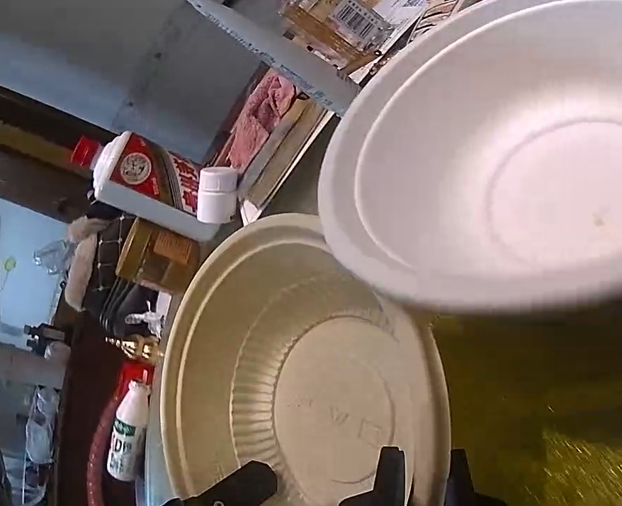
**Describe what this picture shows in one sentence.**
A sideways view of a cluttered tabletop shows a white bowl and a beige bowl close to the camera, with bottles, a pink cloth and other household items behind them and black gripper tips at the bottom edge.

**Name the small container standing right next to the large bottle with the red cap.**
A small white bottle

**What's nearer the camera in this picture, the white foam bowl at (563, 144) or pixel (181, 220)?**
white foam bowl at (563, 144)

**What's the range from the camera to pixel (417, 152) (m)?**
0.168

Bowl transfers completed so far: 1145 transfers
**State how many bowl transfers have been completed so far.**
So far, 1145 transfers have been completed.

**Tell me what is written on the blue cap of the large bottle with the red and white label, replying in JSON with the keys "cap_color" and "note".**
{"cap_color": "red", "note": "The cap of that bottle is red, not blue, and no writing can be made out on it."}

